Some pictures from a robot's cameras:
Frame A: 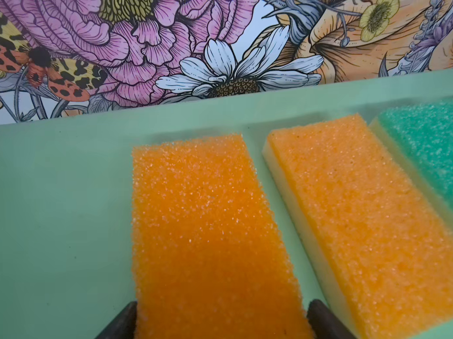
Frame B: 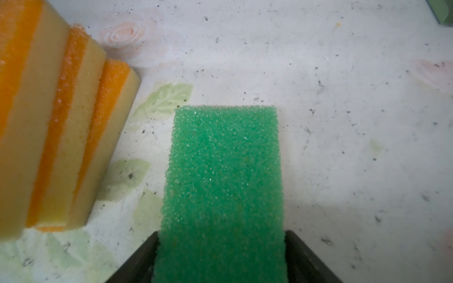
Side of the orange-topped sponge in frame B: left.
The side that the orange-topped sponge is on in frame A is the right.
